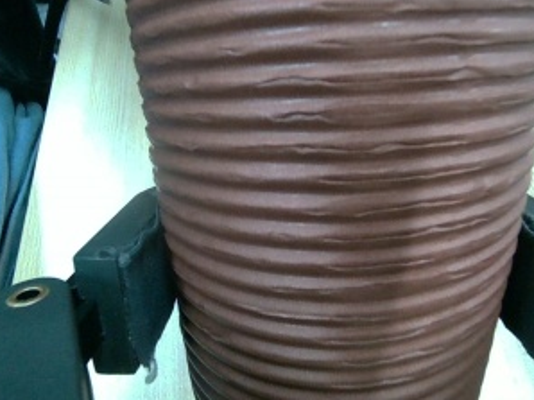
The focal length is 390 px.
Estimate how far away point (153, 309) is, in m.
0.071
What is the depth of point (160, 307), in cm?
7.4
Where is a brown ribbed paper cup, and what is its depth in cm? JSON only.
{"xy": [344, 86], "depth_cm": 4.7}
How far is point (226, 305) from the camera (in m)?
0.062
